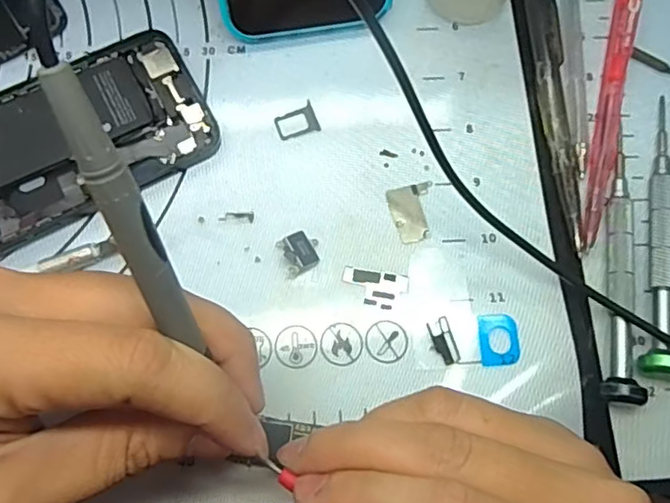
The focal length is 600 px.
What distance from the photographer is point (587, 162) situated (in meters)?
0.261

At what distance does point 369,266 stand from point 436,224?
0.113ft

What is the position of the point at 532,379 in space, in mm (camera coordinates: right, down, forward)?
(77, 50, 237)

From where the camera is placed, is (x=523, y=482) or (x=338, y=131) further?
(x=338, y=131)

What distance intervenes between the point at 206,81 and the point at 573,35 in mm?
168

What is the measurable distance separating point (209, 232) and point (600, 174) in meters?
0.168

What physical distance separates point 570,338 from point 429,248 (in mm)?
65

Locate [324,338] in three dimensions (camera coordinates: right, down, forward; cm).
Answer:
(-0.4, 3.5, 23.8)

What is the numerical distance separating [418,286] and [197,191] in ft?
0.328

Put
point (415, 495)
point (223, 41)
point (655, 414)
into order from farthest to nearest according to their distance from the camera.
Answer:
point (223, 41), point (655, 414), point (415, 495)

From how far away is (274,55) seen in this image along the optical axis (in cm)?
26.9

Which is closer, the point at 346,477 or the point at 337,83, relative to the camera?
the point at 346,477

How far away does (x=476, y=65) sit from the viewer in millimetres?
275

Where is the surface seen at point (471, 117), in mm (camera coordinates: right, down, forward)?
(60, -60, 268)

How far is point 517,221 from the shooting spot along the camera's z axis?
25.7 cm

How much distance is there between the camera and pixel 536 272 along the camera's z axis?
25.1 centimetres

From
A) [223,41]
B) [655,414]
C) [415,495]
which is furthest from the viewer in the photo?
[223,41]

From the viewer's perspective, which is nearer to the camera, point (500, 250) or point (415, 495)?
point (415, 495)

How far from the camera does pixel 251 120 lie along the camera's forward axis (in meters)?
0.258

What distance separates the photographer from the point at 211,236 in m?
0.245

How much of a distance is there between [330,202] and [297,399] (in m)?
0.082

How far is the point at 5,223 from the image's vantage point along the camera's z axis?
23.8 cm

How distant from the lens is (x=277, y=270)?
0.799 feet
